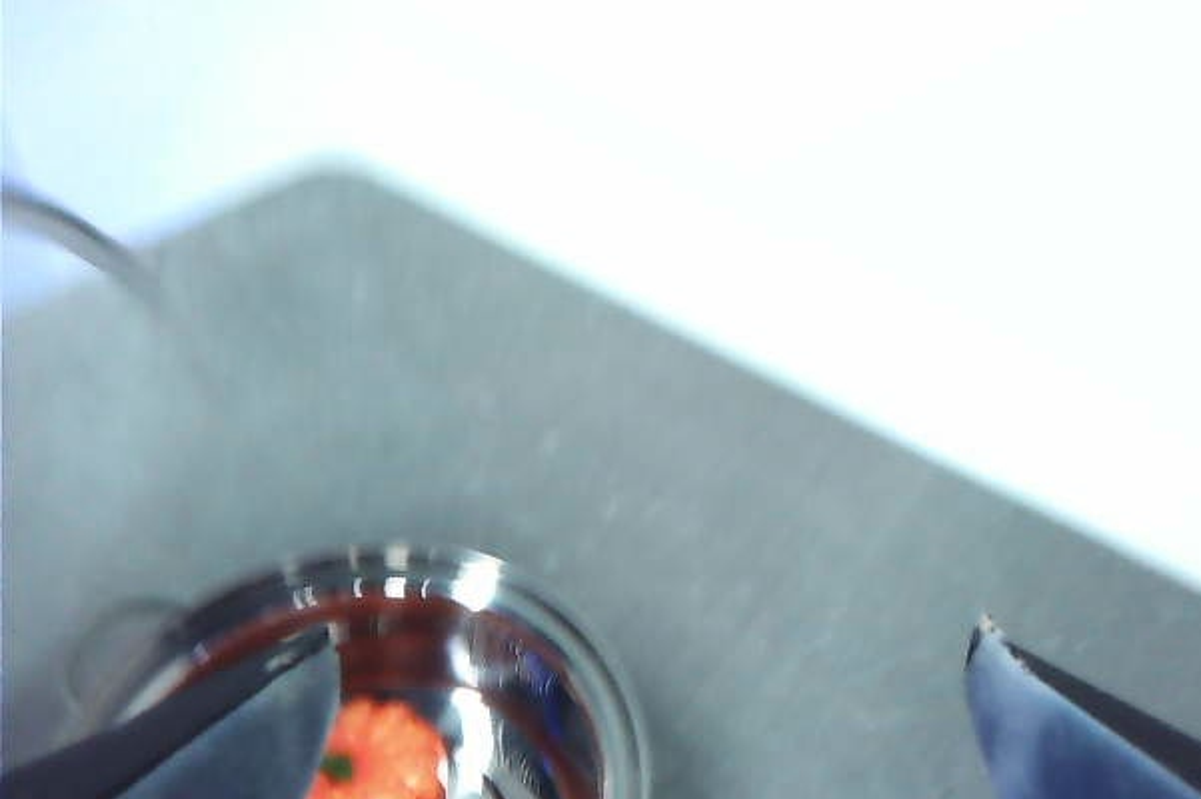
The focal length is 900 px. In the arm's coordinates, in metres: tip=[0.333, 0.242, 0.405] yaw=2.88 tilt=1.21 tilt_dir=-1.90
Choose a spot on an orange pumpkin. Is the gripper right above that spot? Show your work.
Orange pumpkin: pixel (366, 790)
Where the gripper would land: below the image
Offset right in the image ≈ -0.075 m
Offset up in the image ≈ 0.117 m
Image right, in the arm's axes = (cos(yaw), sin(yaw)) = (cos(2.88), sin(2.88)) = (-0.966, 0.259)
Image up, in the arm's axes = (-sin(yaw), cos(yaw)) = (-0.259, -0.966)
Move = offset right · image right + offset up · image up = -0.075 · (-0.966, 0.259) + 0.117 · (-0.259, -0.966) = (0.042, -0.132) m
New position = tip + move = (0.333, 0.242) + (0.042, -0.132) = (0.375, 0.110) m
Length of the move = √(0.042² + (-0.132)²) = 0.139 m
Lined up (within 0.02 m)? 0.139 ≥ 0.02, so no
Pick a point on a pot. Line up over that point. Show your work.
Pot: pixel (598, 700)
Where the gripper would land: below the image
Offset right in the image ≈ 0.020 m
Offset up in the image ≈ 0.153 m
Image right, in the arm's axes = (cos(yaw), sin(yaw)) = (cos(2.88), sin(2.88)) = (-0.966, 0.259)
Image up, in the arm's axes = (-sin(yaw), cos(yaw)) = (-0.259, -0.966)
Move = offset right · image right + offset up · image up = 0.020 · (-0.966, 0.259) + 0.153 · (-0.259, -0.966) = (-0.059, -0.143) m
New position = tip + move = (0.333, 0.242) + (-0.059, -0.143) = (0.274, 0.099) m
Length of the move = √((-0.059)² + (-0.143)²) = 0.155 m
Lined up to begin with (within 0.02 m)? 0.155 ≥ 0.02, so no
